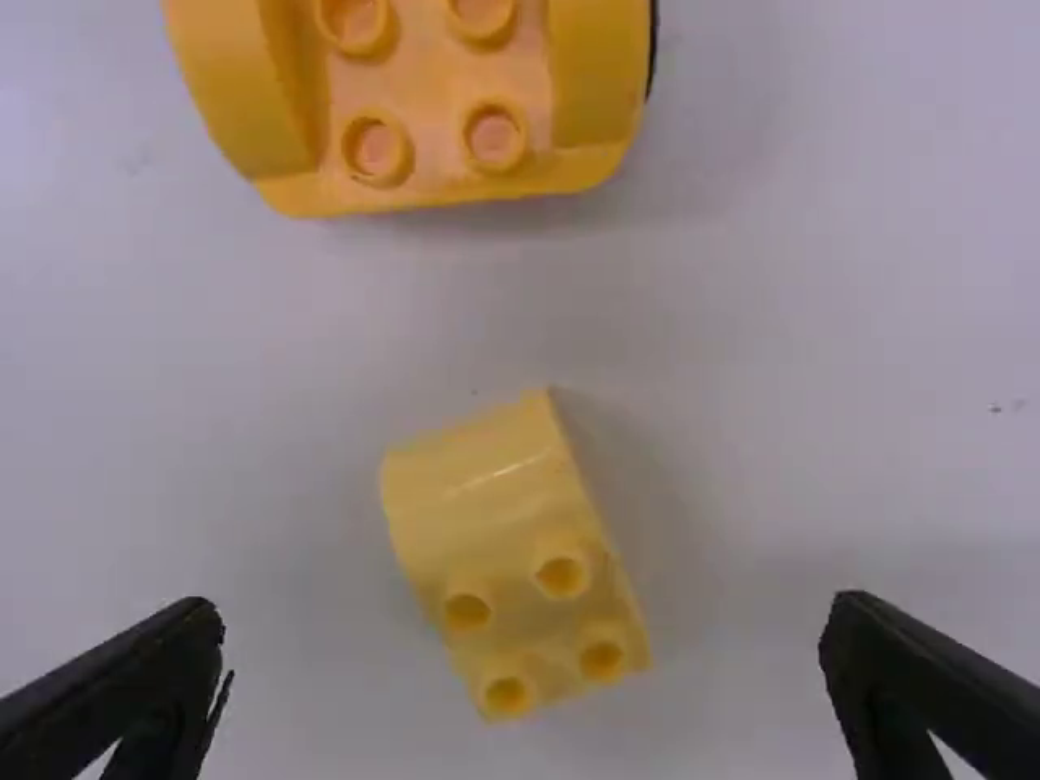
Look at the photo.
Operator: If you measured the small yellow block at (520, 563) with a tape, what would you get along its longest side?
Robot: around 48 mm
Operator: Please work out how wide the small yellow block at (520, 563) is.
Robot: around 30 mm
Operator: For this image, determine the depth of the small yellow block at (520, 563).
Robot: around 97 mm
